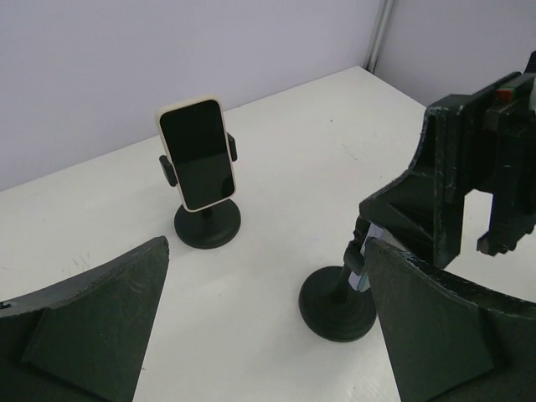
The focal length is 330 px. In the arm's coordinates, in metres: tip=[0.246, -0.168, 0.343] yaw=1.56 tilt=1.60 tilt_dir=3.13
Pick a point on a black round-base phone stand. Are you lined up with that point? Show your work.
Black round-base phone stand: pixel (205, 229)
Going straight down, the gripper lands at: (260, 397)
Error right in the picture ≈ -0.096 m
Error up in the picture ≈ 0.239 m
Picture right, in the arm's axes = (cos(yaw), sin(yaw)) = (cos(1.56), sin(1.56)) = (0.011, 1.000)
Picture up, in the arm's axes = (-sin(yaw), cos(yaw)) = (-1.000, 0.011)
Move = error right × picture right + error up × picture up = -0.096 × (0.011, 1.000) + 0.239 × (-1.000, 0.011) = (-0.240, -0.093) m
Goal = tip + move = (0.246, -0.168) + (-0.240, -0.093) = (0.006, -0.261) m
Distance to move = √((-0.240)² + (-0.093)²) = 0.257 m
Lined up (within 0.02 m)? 0.257 ≥ 0.02, so no
